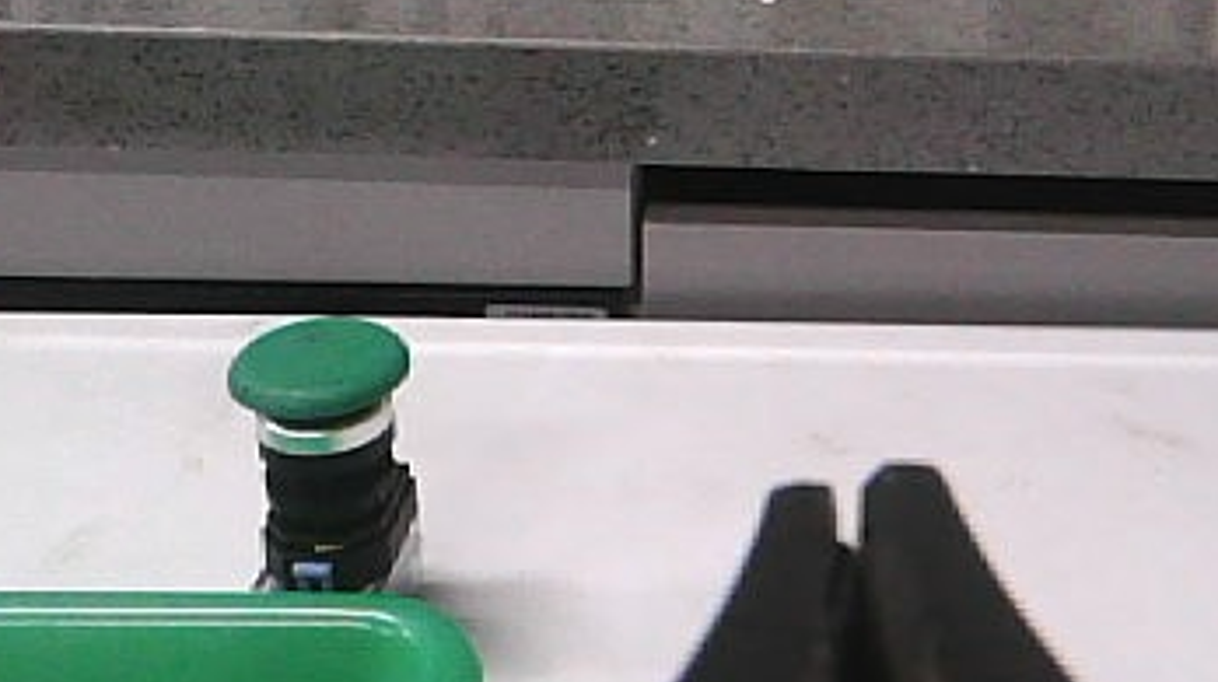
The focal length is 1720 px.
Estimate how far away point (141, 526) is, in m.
0.456
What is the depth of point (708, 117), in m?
0.532
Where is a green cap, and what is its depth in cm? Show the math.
Location: (313, 368)
Edges: (232, 370), (407, 370)
Size in pixels = 407 - 232 = 175 px
Physical size ≈ 3.8 cm
Depth = focal length × physical size / size in pixels = 1720 × 3.8 / 175 = 37.3 cm
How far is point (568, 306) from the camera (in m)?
0.577
